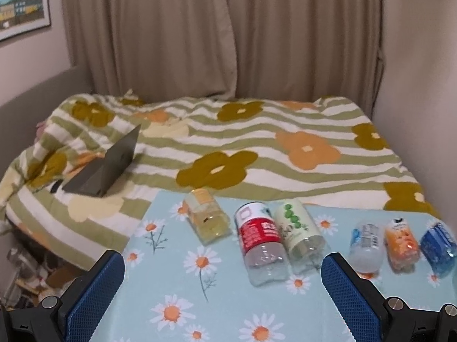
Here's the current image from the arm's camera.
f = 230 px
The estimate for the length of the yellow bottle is four inches.
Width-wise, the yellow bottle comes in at two inches.
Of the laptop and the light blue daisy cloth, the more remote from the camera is the laptop.
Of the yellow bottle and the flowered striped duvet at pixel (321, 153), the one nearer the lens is the yellow bottle.
